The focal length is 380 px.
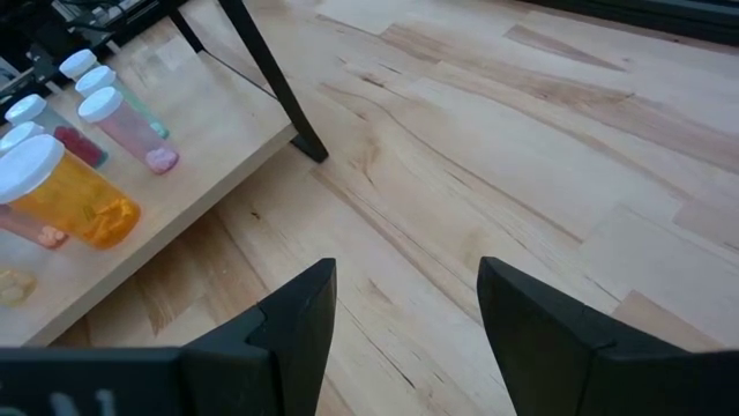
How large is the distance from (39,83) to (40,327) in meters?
0.53

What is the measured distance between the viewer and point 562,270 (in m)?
0.20

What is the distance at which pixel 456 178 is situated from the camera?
249 mm

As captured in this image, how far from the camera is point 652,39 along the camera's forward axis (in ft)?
0.87

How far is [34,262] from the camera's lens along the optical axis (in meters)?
0.27

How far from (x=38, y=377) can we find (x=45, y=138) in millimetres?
243

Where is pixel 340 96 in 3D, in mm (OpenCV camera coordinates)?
(-27, -101, 338)

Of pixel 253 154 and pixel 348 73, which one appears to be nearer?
pixel 253 154

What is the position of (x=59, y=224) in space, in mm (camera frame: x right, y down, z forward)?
(-187, 9, 224)

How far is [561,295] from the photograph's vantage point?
3.11 inches

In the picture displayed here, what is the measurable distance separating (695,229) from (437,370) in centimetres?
14.8

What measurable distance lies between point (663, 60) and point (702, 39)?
0.03 meters

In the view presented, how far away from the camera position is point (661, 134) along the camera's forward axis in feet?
0.73

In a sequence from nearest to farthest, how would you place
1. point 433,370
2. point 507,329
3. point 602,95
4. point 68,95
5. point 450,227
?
point 507,329 < point 433,370 < point 450,227 < point 602,95 < point 68,95

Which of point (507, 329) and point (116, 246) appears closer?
point (507, 329)

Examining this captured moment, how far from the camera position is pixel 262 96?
299 mm

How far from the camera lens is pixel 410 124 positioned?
0.954ft
